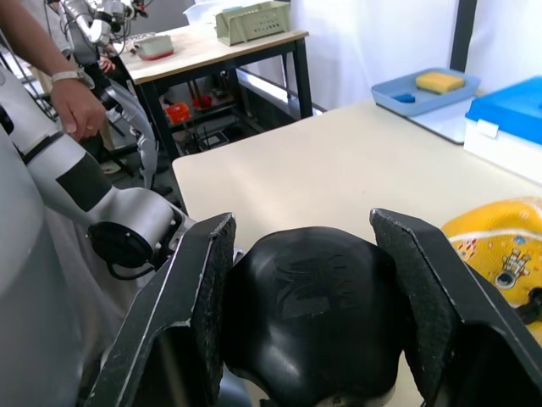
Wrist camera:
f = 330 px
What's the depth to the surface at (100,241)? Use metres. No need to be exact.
I'd say 0.34 m.
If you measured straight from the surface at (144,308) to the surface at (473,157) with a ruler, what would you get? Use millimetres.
674 mm
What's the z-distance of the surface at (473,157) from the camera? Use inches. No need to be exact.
Roughly 23 in.
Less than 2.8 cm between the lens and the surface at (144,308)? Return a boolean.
false
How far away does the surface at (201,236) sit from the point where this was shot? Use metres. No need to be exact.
Around 0.08 m.
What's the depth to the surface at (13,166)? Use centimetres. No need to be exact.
Close to 28 cm.
